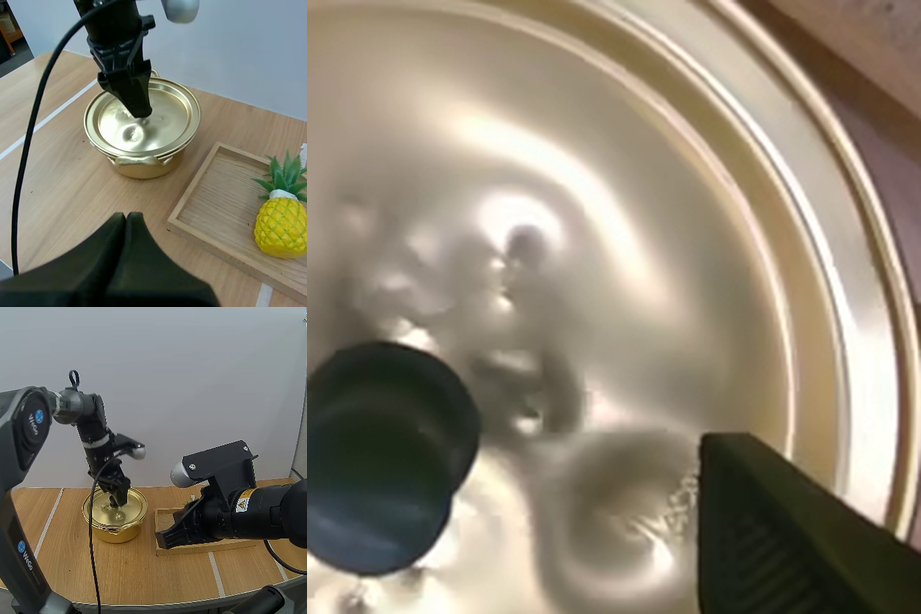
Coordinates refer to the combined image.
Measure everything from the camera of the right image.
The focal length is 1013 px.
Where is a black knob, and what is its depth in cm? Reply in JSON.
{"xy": [378, 454], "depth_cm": 13.0}
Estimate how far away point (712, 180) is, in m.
0.161
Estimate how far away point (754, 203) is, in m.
0.161
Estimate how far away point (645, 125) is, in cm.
16.0
